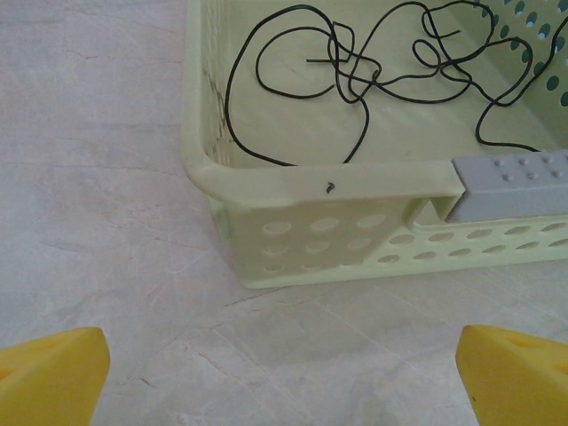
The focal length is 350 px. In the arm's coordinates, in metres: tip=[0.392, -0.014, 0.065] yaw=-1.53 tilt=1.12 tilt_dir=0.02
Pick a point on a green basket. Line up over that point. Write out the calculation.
Green basket: pixel (311, 182)
Going straight down, the gripper lands at: (275, 384)
Offset right in the picture ≈ 0.005 m
Offset up in the picture ≈ 0.024 m
Picture right, in the arm's axes = (cos(yaw), sin(yaw)) = (cos(-1.53), sin(-1.53)) = (0.041, -0.999)
Picture up, in the arm's axes = (-sin(yaw), cos(yaw)) = (0.999, 0.041)
Move = offset right × picture right + offset up × picture up = 0.005 × (0.041, -0.999) + 0.024 × (0.999, 0.041) = (0.024, -0.004) m
New position = tip + move = (0.392, -0.014) + (0.024, -0.004) = (0.416, -0.018) m
Distance to move = √(0.024² + (-0.004)²) = 0.024 m
Lined up to begin with (within 0.02 m)? 0.024 ≥ 0.02, so no
